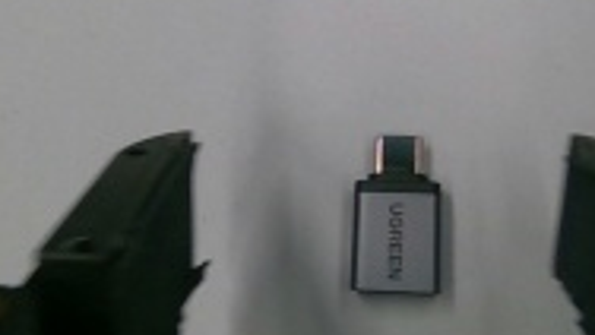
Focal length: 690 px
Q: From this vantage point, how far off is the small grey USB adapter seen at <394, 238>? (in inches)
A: 4.4
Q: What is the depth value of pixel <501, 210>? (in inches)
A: 4.6
